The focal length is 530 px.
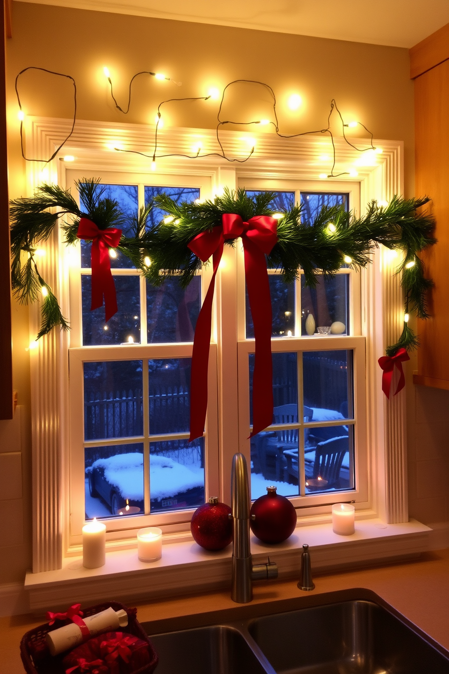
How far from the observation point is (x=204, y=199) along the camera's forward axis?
5.97 ft

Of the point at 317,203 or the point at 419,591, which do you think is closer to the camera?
the point at 419,591

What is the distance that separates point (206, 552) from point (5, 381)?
0.85 meters

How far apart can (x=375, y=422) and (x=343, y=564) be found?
502mm

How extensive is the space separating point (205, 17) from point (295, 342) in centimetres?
110

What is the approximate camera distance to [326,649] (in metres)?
1.52

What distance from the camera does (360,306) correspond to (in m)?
1.98

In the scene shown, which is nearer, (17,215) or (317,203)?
(17,215)

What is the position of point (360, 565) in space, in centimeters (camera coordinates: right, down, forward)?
(46, 77, 178)

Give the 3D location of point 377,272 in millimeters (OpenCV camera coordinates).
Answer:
(549, -230, 1904)

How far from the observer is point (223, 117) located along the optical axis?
174 centimetres

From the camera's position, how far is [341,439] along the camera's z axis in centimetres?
197

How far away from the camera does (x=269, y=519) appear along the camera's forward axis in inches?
65.2

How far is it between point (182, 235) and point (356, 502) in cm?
116

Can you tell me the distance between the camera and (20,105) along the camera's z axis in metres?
1.56

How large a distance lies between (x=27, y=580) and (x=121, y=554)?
0.93ft

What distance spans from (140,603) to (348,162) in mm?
1590

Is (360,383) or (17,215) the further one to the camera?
(360,383)

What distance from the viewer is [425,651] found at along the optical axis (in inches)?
53.9

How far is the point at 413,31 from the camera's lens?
1.79 meters

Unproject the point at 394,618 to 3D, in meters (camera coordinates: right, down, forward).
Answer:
(0.48, 0.79, 1.48)
